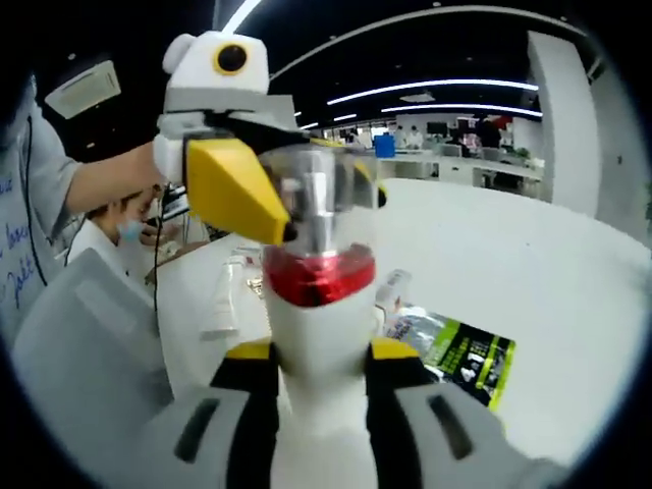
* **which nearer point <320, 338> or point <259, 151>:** point <320, 338>
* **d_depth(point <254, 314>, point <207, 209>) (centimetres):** 21.0
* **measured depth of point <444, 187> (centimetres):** 80.3
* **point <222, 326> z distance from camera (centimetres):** 23.9
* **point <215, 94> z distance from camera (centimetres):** 10.5
